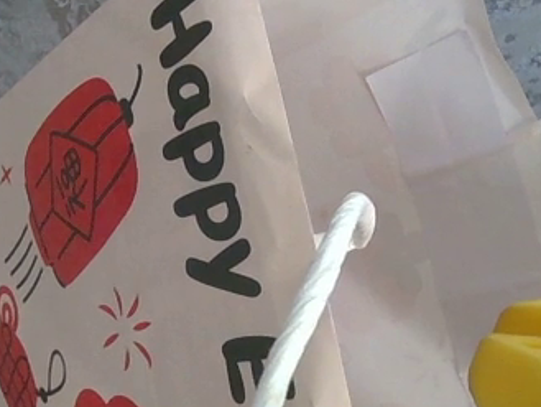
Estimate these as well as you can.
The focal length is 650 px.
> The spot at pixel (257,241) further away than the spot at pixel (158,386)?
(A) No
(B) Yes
(A) No
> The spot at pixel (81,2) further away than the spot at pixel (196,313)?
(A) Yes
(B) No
(A) Yes
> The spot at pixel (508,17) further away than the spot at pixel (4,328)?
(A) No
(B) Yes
(B) Yes
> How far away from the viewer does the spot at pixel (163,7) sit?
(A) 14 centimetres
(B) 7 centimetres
(A) 14 centimetres
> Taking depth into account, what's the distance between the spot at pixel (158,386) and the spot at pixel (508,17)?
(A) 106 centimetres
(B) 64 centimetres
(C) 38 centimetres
(B) 64 centimetres
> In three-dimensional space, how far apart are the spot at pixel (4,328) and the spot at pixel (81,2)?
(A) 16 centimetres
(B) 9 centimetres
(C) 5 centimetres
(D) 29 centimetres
(D) 29 centimetres
